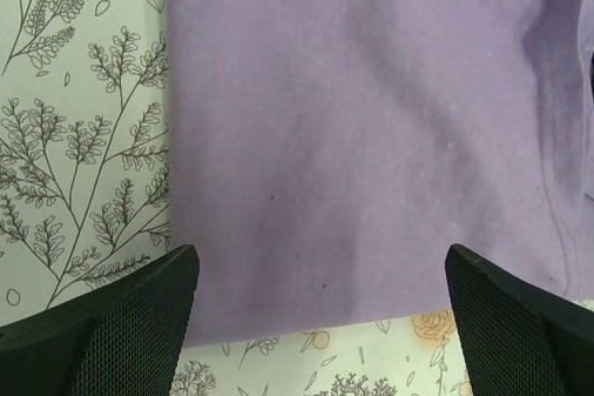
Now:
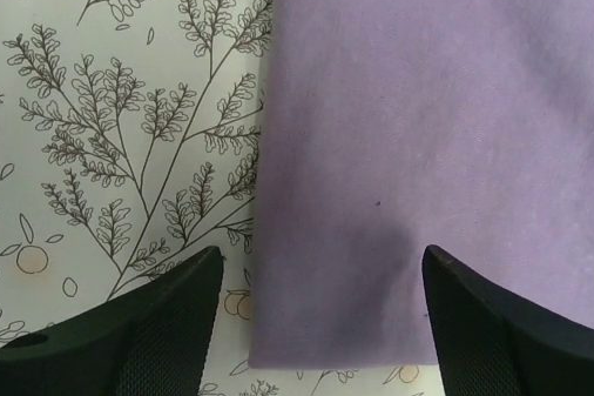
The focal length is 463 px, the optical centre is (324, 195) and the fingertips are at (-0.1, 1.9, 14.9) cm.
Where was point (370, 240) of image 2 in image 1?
[269, 229]
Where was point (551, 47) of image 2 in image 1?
[392, 62]
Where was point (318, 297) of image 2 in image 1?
[232, 280]
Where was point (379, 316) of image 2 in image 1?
[285, 291]
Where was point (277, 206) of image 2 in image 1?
[188, 208]
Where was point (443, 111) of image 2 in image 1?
[315, 118]
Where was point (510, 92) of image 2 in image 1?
[367, 99]
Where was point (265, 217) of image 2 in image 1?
[180, 219]
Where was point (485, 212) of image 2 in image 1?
[362, 196]
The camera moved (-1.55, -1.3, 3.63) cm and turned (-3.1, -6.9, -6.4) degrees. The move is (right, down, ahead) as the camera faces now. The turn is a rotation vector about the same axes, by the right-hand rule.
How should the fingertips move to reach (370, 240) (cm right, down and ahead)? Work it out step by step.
In image 1: (269, 229)
Lens distortion: small
Corrected for the turn = (269, 229) rotated by (3.1, 6.9, 6.4) degrees = (323, 201)
Parallax in x = 323 - 370 = -47 px
Pixels from centre = 323 - 324 = -1 px
Depth = (focal length · move right - pixels from centre · move ahead) / parallax = (463 · (-1.55) - (-1) · 3.63) / (-47) = (-717.65 - (-3.63)) / (-47) = -714.02 / (-47) = 15.2 cm
Right of the camera = (x - centre x) · depth / focal length = (370 - 324) · 15.2 / 463 = 1.5 cm
Down from the camera = (y - centre y) · depth / focal length = (240 - 195) · 15.2 / 463 = 1.5 cm
Offset = (right, down, depth) - fingertips = (1.5, 1.5, 15.2) - (-0.1, 1.9, 14.9) = (1.6, -0.4, 0.3) cm
Is that point where the fingertips would close? maybe
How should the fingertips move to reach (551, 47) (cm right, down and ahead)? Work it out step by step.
In image 1: (392, 62)
Lens distortion: small
Corrected for the turn = (392, 62) rotated by (3.1, 6.9, 6.4) degrees = (469, 42)
Parallax in x = 469 - 551 = -82 px
Pixels from centre = 469 - 324 = 145 px
Depth = (focal length · move right - pixels from centre · move ahead) / parallax = (463 · (-1.55) - 145 · 3.63) / (-82) = (-717.65 - 526.35) / (-82) = -1244 / (-82) = 15.2 cm
Right of the camera = (x - centre x) · depth / focal length = (551 - 324) · 15.2 / 463 = 7.5 cm
Down from the camera = (y - centre y) · depth / focal length = (47 - 195) · 15.2 / 463 = -4.9 cm
Offset = (right, down, depth) - fingertips = (7.5, -4.9, 15.2) - (-0.1, 1.9, 14.9) = (7.6, -6.8, 0.3) cm
Is that point where the fingertips would close? no
